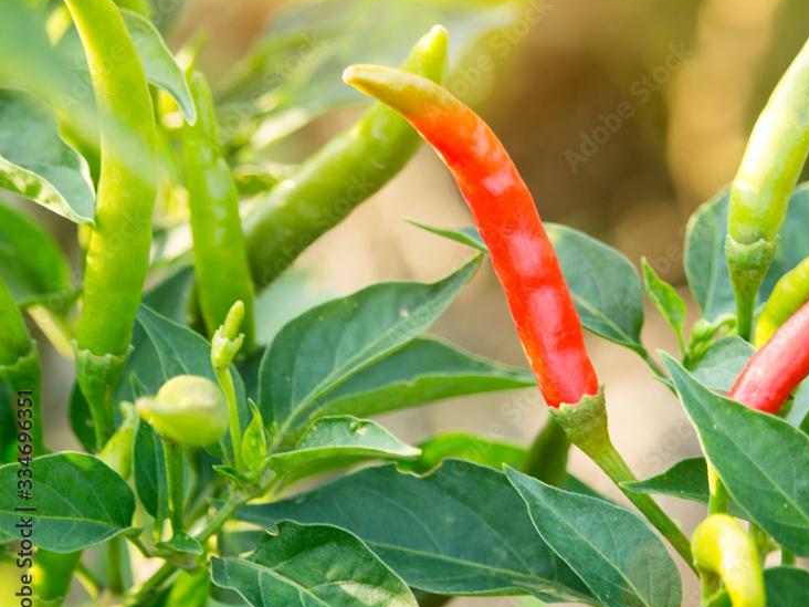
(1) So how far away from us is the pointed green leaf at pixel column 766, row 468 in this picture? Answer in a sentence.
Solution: The pointed green leaf at pixel column 766, row 468 sits 6.4 inches from the camera.
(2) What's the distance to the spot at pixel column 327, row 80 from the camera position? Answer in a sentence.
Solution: Along the camera's viewing axis, the spot at pixel column 327, row 80 is 10.0 inches out.
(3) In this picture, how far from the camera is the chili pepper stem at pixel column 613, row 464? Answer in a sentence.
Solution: Relative to the camera, the chili pepper stem at pixel column 613, row 464 sits at a depth of 7.4 inches.
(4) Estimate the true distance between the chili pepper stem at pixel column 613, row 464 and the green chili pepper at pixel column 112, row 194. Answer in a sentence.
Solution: The distance from the chili pepper stem at pixel column 613, row 464 to the green chili pepper at pixel column 112, row 194 is 3.1 inches.
